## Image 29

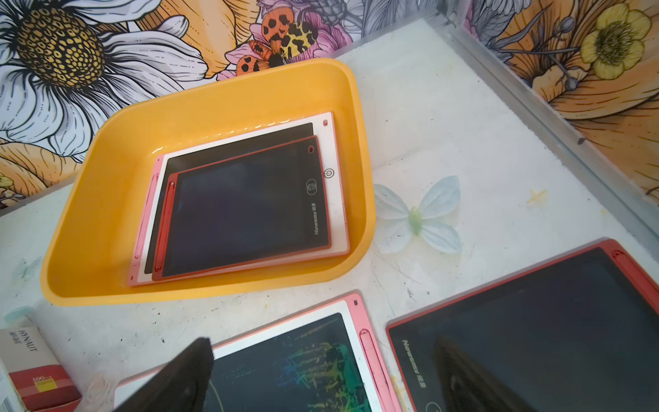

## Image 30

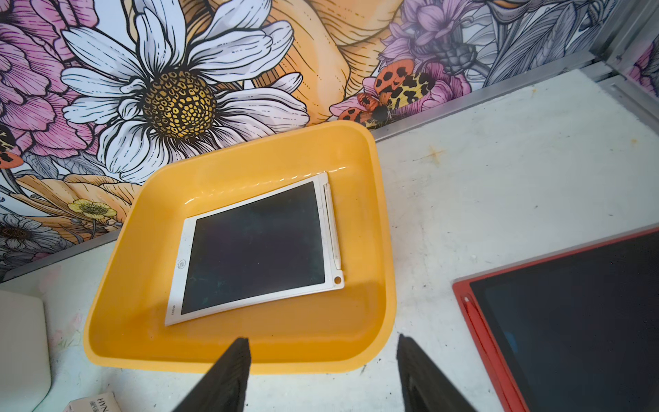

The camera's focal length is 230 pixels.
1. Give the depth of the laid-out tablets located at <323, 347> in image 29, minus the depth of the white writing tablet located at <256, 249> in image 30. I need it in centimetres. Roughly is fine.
-8 cm.
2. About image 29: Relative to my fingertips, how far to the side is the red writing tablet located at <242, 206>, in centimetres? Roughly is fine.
11 cm left.
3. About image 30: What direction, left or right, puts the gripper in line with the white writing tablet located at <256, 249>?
Left.
